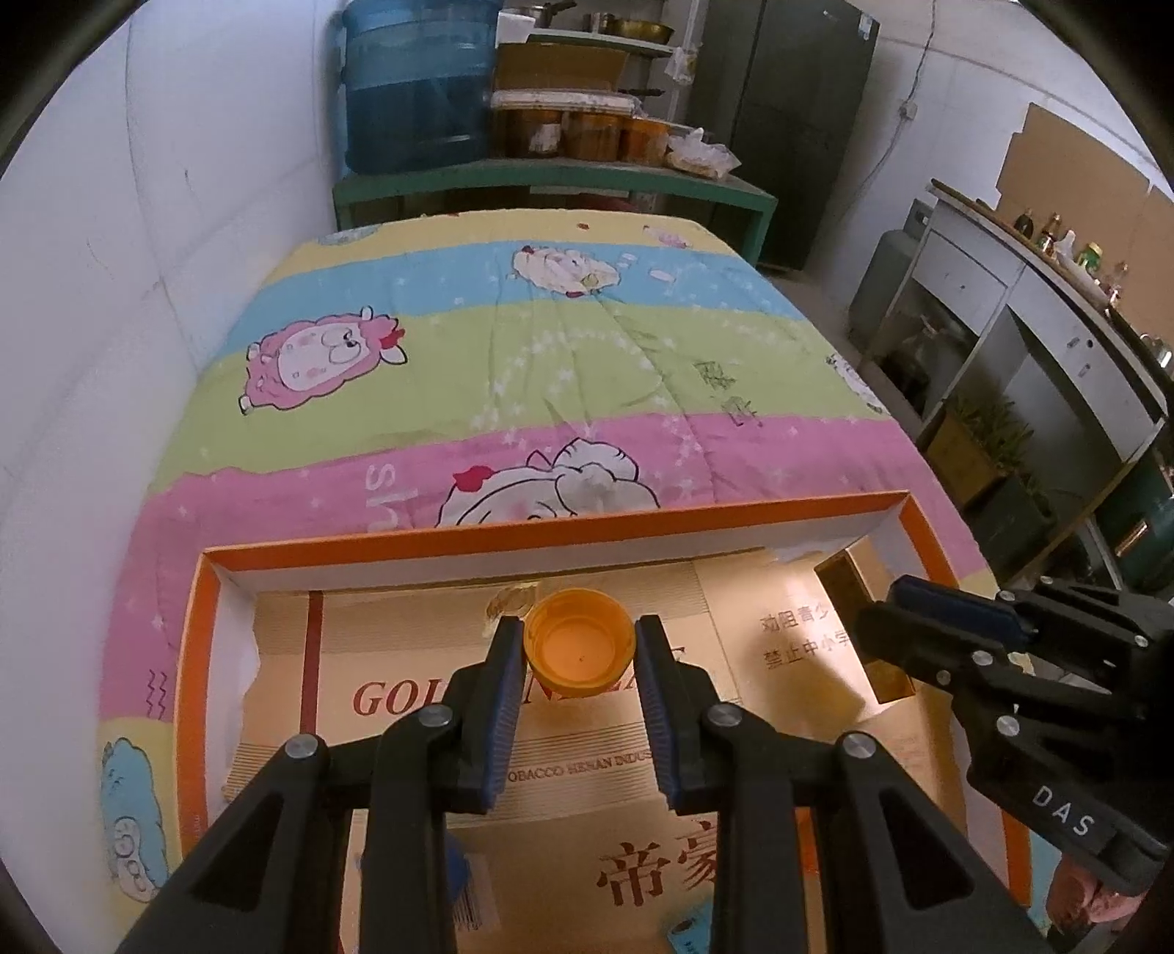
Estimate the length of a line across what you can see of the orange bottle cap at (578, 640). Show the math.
Physical size: about 3.1 cm
Edges: (578, 587), (580, 698)
Apparent size = sqrt((580 - 578)^2 + (698 - 587)^2) = 111 px
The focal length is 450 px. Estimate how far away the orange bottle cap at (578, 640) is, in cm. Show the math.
Depth = focal length * physical size / apparent size = 450 * 3.1 / 111 = 12.6 cm
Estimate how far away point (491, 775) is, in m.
0.07
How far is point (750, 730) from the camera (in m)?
0.07
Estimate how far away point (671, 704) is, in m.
0.08
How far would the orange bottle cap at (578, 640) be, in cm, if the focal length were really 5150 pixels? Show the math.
Depth = focal length * physical size / apparent size = 5150 * 3.1 / 111 = 143.8 cm
